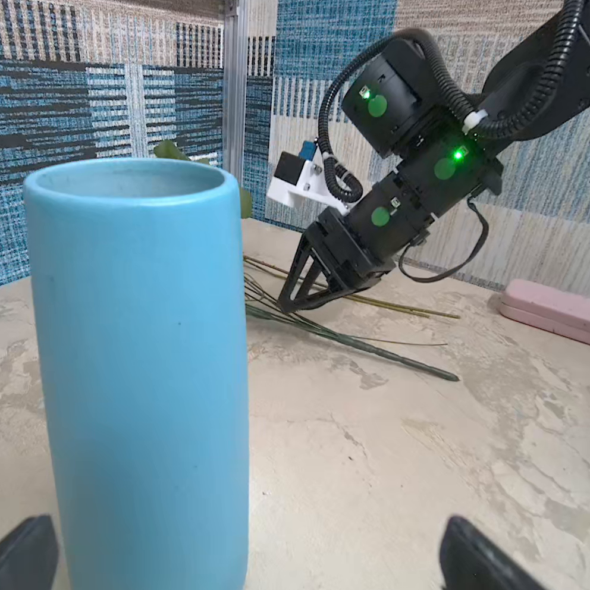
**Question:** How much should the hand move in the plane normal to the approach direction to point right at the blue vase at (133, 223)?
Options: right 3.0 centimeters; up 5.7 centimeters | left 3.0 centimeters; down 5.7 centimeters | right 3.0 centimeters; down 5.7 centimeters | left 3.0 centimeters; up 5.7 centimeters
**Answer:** left 3.0 centimeters; up 5.7 centimeters

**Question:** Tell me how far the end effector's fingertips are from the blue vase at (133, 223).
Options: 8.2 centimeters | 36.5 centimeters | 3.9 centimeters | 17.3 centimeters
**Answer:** 8.2 centimeters

